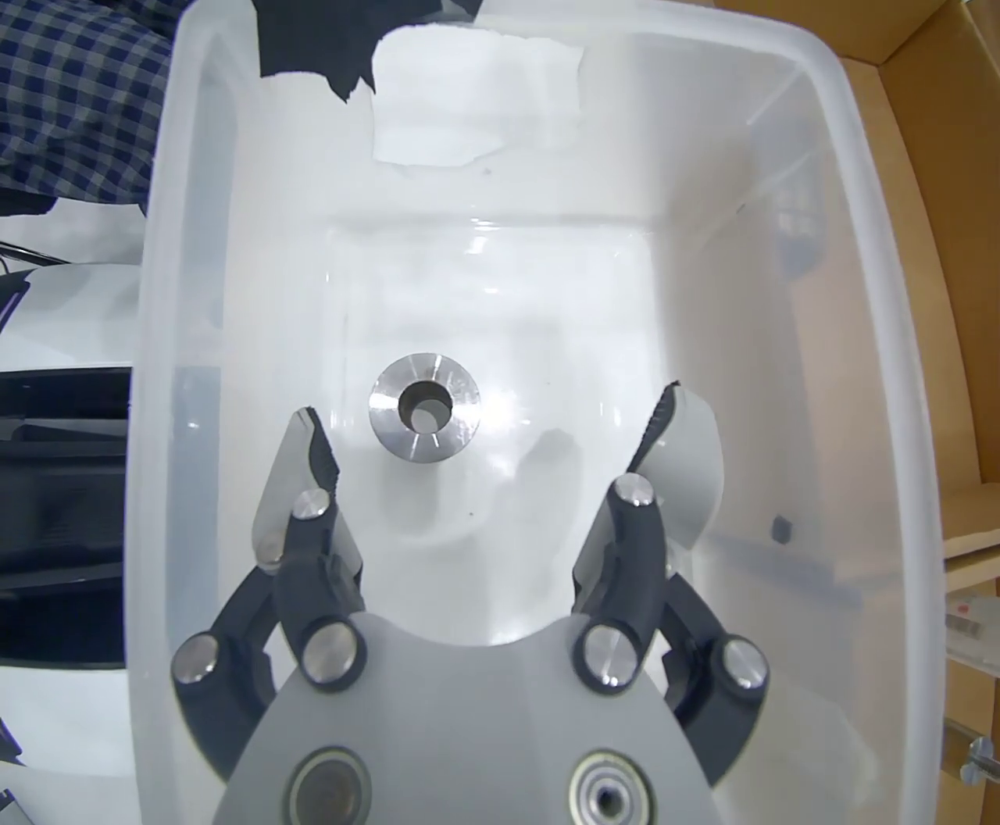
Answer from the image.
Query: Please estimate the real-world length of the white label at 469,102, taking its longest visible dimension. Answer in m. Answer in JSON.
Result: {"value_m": 0.070}
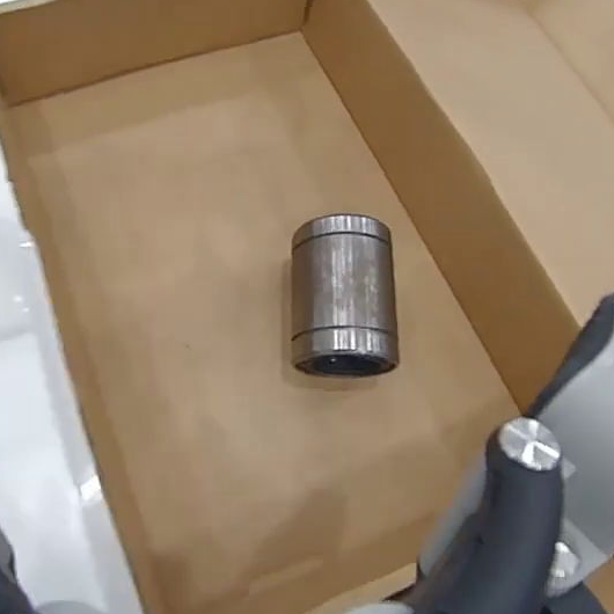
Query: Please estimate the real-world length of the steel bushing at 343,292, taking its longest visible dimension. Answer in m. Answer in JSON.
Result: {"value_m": 0.081}
